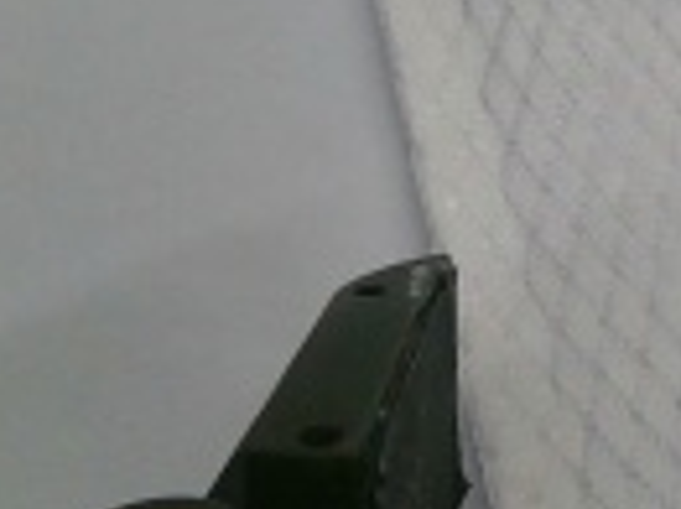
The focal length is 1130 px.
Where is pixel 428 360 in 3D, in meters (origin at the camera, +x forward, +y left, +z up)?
(0.094, -0.008, -0.009)

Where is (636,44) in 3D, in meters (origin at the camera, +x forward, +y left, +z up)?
(0.159, -0.043, 0.030)

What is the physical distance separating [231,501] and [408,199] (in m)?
0.075

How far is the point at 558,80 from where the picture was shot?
0.155m

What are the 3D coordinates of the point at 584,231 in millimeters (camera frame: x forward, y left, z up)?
(146, -32, 3)

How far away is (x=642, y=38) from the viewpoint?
160 millimetres

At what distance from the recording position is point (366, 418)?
0.255 ft

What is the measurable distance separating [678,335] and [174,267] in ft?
0.206

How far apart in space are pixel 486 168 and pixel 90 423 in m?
0.057

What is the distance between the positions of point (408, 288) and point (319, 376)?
0.018 m

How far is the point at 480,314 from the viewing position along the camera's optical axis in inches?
5.52

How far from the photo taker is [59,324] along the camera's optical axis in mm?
138

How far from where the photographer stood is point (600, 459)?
0.133 m

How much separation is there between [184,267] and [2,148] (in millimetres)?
26

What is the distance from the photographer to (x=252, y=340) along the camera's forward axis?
138 millimetres

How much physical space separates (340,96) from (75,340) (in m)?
0.046

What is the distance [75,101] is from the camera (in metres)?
0.150

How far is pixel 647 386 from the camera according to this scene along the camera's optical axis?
137 millimetres
